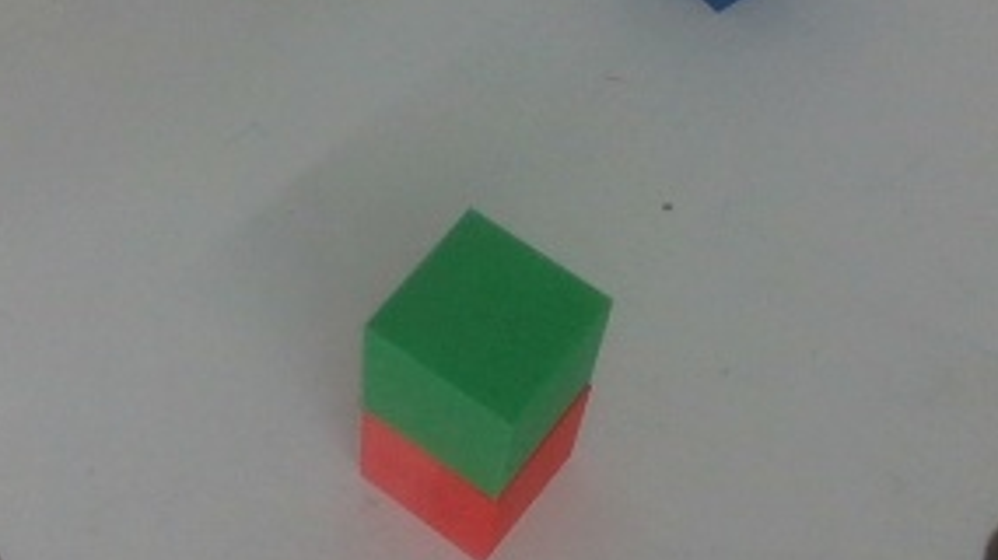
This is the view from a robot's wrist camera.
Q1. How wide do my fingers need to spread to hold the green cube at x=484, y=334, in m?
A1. Maybe 0.057 m.

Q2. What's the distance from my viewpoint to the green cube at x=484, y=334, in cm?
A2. Close to 42.8 cm.

